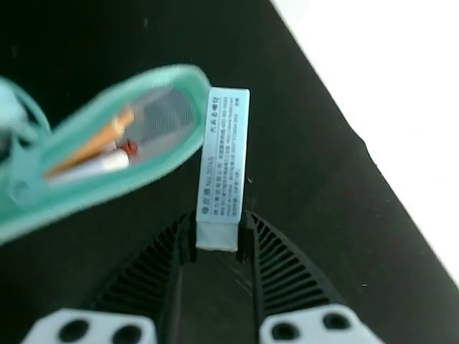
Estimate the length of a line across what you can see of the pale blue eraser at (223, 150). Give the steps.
Actual size ~ 6.9 cm
Edges: (215, 250), (229, 88)
Size in pixels = sqrt((229 - 215)**2 + (250 - 88)**2) = 163 px
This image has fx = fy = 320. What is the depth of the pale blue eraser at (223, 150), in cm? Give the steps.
Depth = focal length * actual size / size in pixels = 320 * 6.9 / 163 = 13.5 cm
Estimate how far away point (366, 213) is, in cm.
46.6
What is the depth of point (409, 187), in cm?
50.2
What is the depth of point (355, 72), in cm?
47.1
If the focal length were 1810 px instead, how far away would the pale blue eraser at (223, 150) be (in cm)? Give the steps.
Depth = focal length * actual size / size in pixels = 1810 * 6.9 / 163 = 76.6 cm
